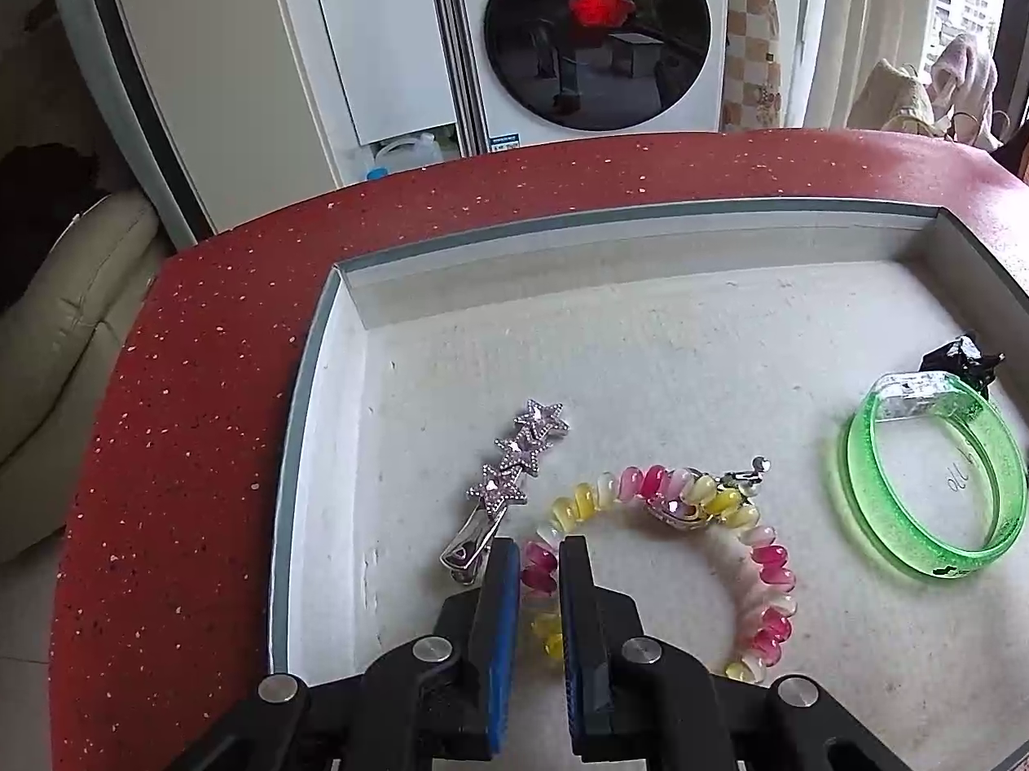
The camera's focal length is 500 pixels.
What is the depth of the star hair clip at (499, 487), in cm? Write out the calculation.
Physical size ~ 1.5 cm
Endpoints: (481, 476), (525, 502)
Size in pixels = sqrt((525 - 481)**2 + (502 - 476)**2) = 51 px
Distance = focal length * physical size / size in pixels = 500 * 1.5 / 51 = 14.7 cm
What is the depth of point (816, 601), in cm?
11.9
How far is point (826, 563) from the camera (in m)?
0.125
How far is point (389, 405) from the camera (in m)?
0.175
